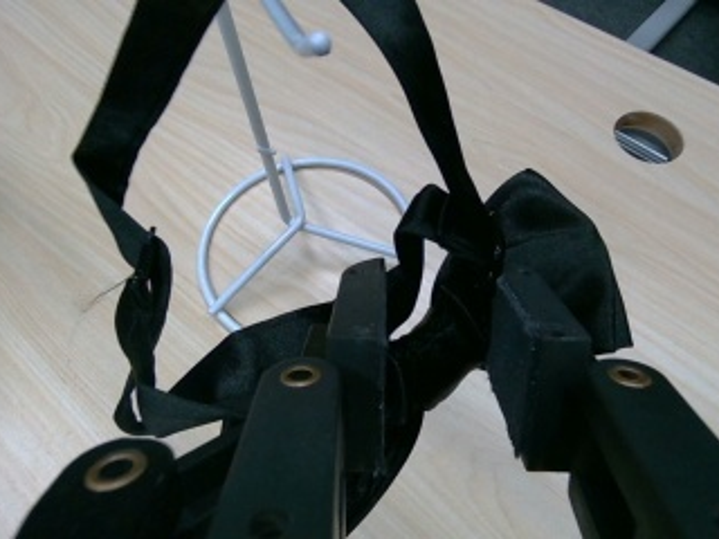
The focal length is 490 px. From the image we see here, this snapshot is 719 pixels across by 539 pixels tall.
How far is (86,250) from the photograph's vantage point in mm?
316

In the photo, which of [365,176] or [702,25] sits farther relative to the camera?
[702,25]

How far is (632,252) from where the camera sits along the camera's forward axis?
295mm

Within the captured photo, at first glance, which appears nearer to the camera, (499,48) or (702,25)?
(499,48)

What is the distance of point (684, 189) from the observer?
31.5 centimetres

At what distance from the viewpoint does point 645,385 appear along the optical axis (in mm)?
66

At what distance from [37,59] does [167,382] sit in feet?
0.983

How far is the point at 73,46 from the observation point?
0.405 meters

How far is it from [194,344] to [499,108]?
0.264m

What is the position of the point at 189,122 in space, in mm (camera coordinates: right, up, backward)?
(-122, 107, -362)

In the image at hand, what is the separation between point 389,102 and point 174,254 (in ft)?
0.610

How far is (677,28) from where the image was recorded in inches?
48.16

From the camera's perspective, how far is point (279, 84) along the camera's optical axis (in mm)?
374

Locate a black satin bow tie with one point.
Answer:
(553, 230)

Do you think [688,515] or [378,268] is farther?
[378,268]

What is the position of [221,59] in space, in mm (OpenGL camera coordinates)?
(-108, 165, -390)

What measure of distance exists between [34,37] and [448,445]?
44.7 centimetres

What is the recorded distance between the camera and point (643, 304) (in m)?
0.280
